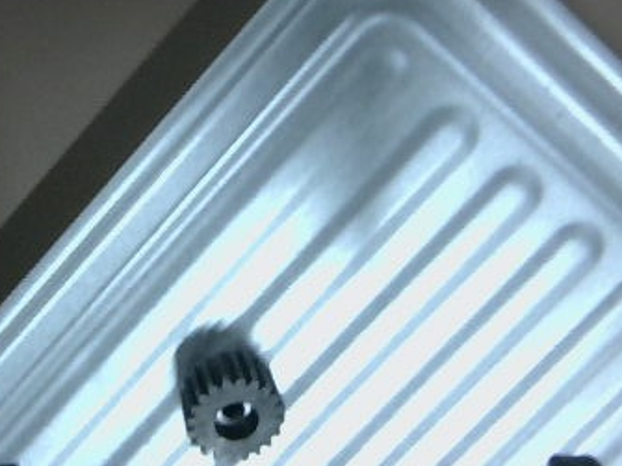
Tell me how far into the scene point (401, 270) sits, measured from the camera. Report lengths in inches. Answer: 7.4in
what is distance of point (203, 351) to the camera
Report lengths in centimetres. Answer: 18.5cm
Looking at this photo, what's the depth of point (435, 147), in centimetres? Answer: 18.0cm
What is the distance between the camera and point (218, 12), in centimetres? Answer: 16.6cm
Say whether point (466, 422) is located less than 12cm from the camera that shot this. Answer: No
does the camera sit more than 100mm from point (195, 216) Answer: Yes
